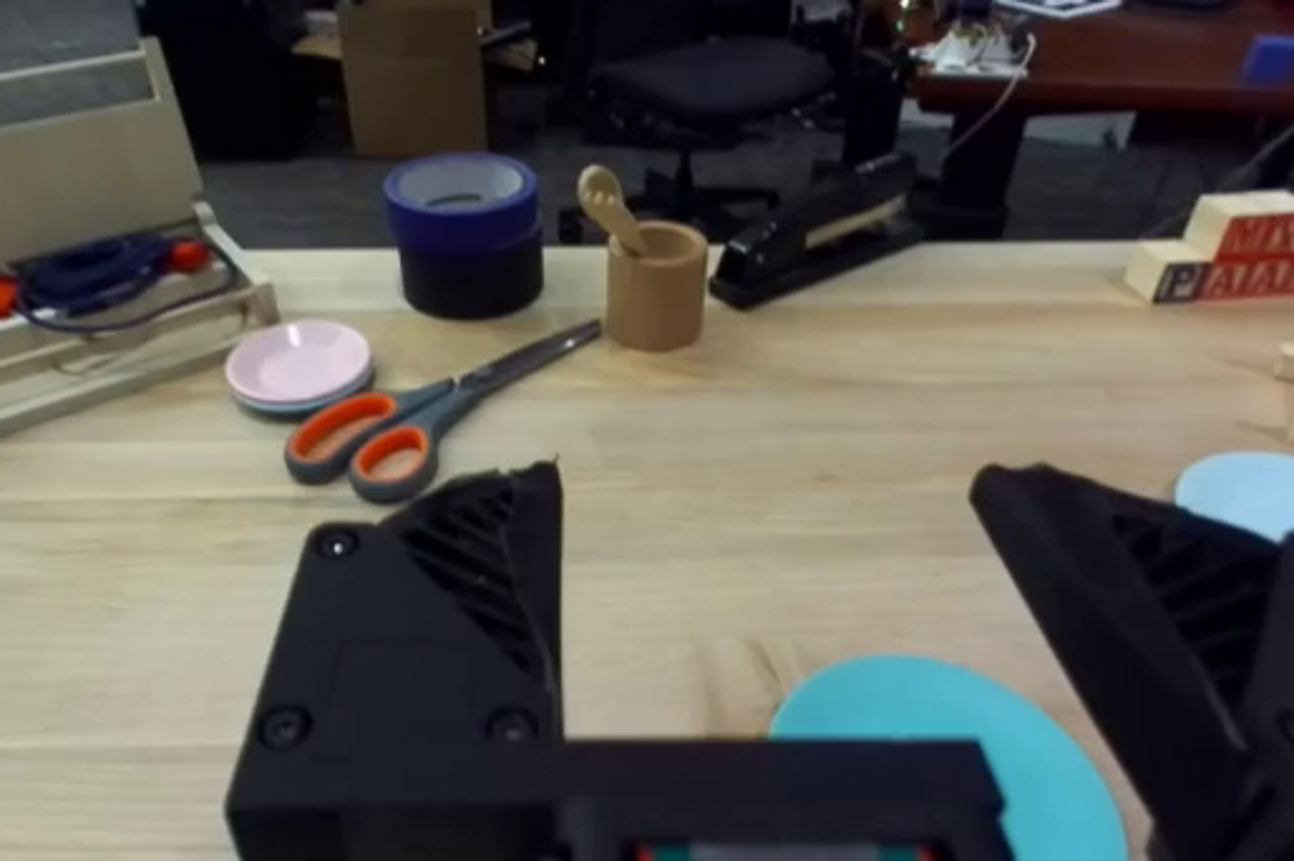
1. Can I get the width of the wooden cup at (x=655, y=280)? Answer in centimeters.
5.6 cm
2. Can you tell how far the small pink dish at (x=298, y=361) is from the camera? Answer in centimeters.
52.7 cm
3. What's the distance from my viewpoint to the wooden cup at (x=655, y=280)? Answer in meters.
0.521 m
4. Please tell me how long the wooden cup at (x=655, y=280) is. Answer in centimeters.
7.9 cm
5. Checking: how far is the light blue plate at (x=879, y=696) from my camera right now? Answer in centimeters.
34.3 cm
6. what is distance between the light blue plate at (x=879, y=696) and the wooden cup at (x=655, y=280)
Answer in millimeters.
263 mm
